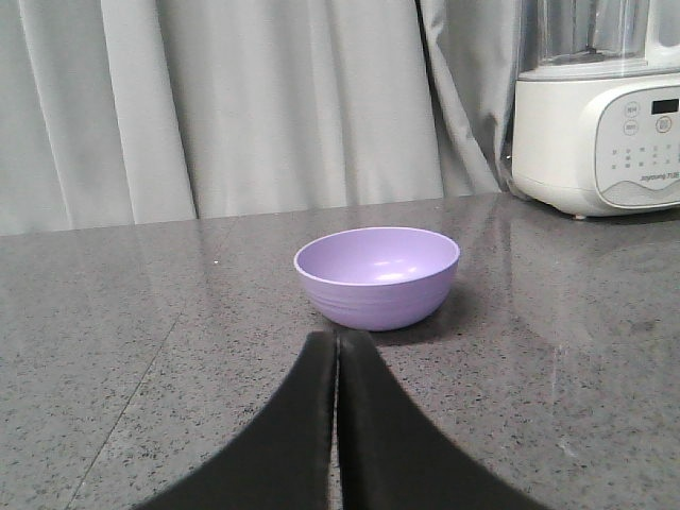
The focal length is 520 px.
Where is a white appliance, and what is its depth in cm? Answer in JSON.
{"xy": [596, 137], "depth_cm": 57.1}
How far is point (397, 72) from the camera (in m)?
0.750
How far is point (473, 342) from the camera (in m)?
0.386
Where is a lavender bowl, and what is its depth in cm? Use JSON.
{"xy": [384, 257], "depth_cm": 49.0}
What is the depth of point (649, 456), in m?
0.266
